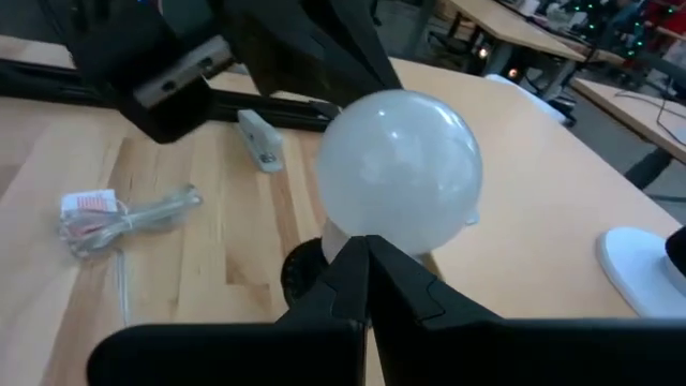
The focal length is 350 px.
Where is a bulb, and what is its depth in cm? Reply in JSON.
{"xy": [399, 160], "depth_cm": 11.6}
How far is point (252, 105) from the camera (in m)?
0.613
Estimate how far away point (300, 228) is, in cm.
45.7
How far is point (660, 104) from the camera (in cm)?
144.8
